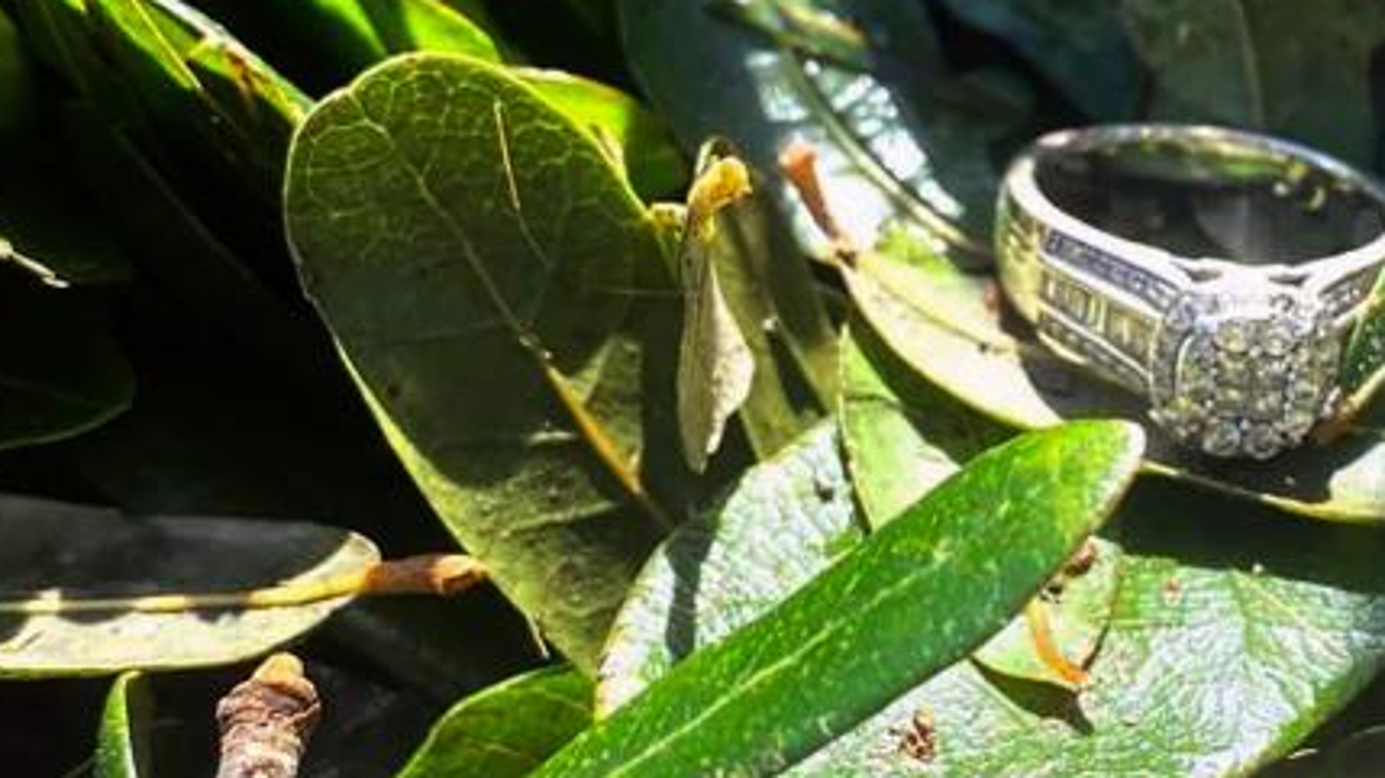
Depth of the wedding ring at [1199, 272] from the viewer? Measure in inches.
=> Roughly 8.3 inches from the viewpoint.
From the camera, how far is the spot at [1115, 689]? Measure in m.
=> 0.191 metres, roughly.
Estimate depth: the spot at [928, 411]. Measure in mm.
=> Roughly 204 millimetres from the viewpoint.
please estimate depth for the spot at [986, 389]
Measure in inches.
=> Approximately 8.1 inches.
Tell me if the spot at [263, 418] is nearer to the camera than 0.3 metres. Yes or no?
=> Yes.
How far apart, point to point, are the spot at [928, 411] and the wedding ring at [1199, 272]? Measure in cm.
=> It comes to 1.6 centimetres.
